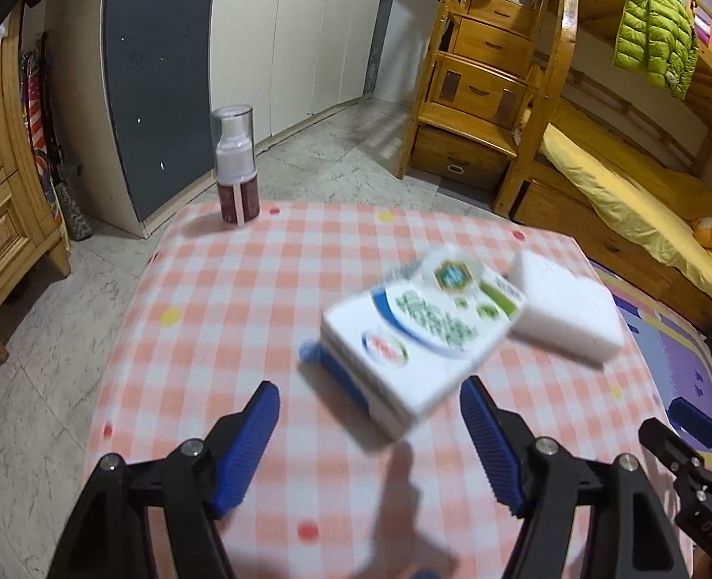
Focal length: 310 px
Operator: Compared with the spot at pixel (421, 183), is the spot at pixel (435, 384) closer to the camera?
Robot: Yep
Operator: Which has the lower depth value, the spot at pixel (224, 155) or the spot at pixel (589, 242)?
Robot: The spot at pixel (224, 155)
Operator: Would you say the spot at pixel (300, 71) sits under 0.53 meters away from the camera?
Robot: Nope
